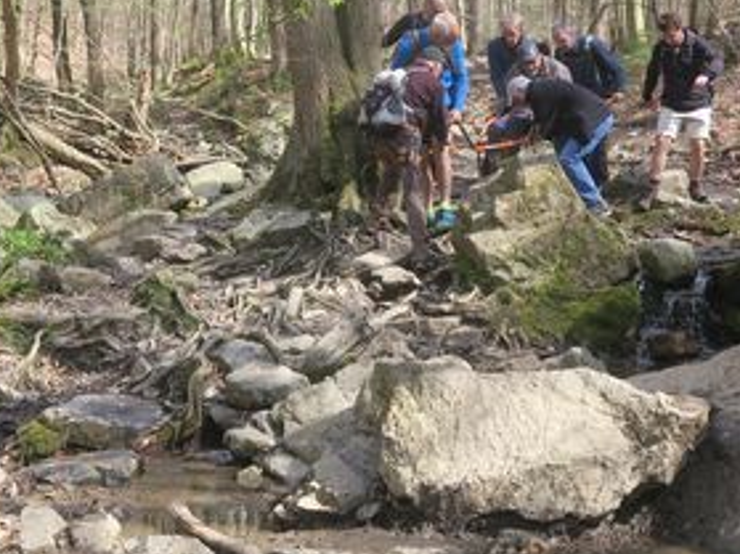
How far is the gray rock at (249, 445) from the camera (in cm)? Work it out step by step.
Opposite edges: (222, 438), (276, 446)
Actual span ≈ 30.1 cm
Span in the image = sqrt((276 - 222)^2 + (446 - 438)^2) = 55 px
Focal length ≈ 1120 px
Depth = focal length * actual span / span in the image = 1120 * 30.1 / 55 = 612.9 cm
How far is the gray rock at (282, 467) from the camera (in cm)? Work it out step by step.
Opposite edges: (263, 457), (305, 481)
Actual span ≈ 25.5 cm
Span in the image = sqrt((305 - 263)^2 + (481 - 457)^2) = 48 px
Depth = focal length * actual span / span in the image = 1120 * 25.5 / 48 = 595.0 cm
